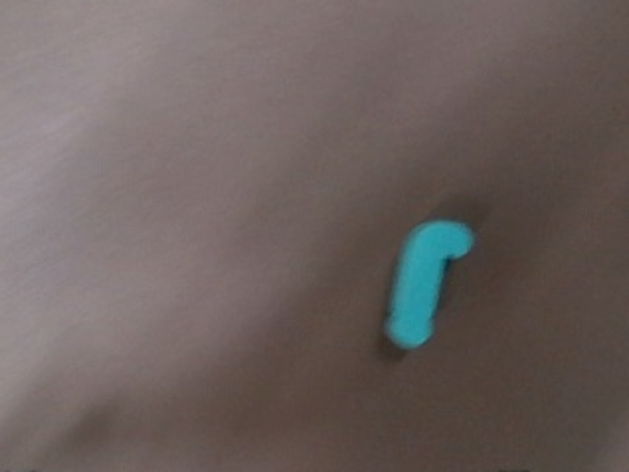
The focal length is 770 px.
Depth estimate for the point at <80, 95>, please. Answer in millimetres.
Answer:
About 187 millimetres.
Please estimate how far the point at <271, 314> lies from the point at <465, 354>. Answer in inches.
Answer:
approx 2.1 inches
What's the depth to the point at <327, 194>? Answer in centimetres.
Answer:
The point at <327, 194> sits about 19.9 centimetres away.
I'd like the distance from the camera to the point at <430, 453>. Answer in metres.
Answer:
The camera is 0.209 metres from the point at <430, 453>.
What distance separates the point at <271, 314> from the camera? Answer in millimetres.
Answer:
Maybe 199 millimetres.
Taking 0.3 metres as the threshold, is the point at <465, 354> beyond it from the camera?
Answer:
no
